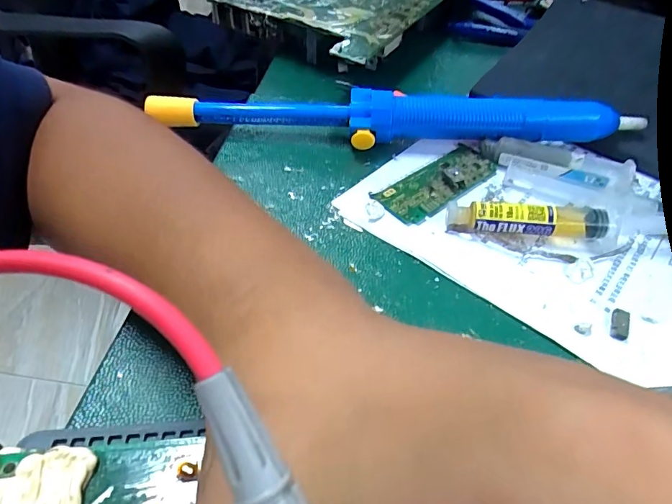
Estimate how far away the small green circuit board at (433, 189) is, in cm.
27.7
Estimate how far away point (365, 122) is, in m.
0.278
